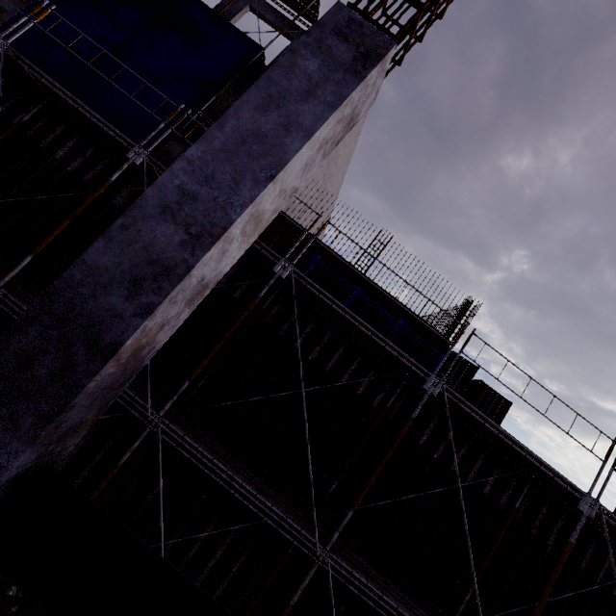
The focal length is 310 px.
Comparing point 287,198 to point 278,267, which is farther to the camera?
point 278,267

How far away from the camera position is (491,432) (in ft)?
24.0

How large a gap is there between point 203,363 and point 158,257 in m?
4.37

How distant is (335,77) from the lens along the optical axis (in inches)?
94.6

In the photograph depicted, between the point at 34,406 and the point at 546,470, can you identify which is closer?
the point at 34,406

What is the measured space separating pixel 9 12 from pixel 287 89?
21594 mm

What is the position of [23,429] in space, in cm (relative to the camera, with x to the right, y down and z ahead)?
(-167, 71, 180)

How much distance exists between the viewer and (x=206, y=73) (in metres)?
12.6

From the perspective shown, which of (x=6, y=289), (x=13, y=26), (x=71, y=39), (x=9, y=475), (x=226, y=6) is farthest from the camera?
(x=226, y=6)

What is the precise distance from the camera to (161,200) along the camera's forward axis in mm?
2109

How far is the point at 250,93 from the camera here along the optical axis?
2.31 metres

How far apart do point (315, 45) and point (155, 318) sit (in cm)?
243

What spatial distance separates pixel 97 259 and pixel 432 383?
245 inches

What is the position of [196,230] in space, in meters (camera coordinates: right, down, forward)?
(-0.76, -0.53, 2.10)

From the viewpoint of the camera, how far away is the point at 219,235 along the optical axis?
211 centimetres

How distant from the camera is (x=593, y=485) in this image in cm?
639

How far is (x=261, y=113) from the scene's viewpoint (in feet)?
7.52

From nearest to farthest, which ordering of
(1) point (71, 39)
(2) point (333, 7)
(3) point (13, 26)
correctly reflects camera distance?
(2) point (333, 7)
(3) point (13, 26)
(1) point (71, 39)

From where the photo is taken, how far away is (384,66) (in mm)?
2633

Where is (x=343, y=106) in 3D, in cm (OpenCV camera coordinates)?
(28, -158, 242)

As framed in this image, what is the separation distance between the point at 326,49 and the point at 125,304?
246cm

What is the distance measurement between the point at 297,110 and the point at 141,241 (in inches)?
58.8
